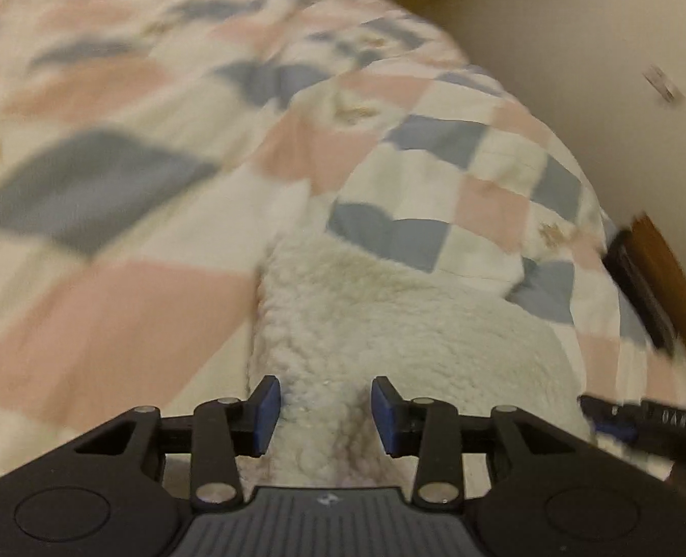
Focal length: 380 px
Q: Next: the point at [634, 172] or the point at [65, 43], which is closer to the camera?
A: the point at [65, 43]
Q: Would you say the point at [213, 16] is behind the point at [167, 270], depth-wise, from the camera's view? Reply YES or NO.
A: YES
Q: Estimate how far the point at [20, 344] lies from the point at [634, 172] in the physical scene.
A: around 189.7 centimetres
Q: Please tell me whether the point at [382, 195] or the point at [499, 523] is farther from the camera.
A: the point at [382, 195]
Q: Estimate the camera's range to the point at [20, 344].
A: around 16.9 centimetres
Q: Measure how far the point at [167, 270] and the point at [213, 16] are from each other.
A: around 50.7 centimetres
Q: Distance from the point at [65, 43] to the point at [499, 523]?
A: around 60.4 centimetres
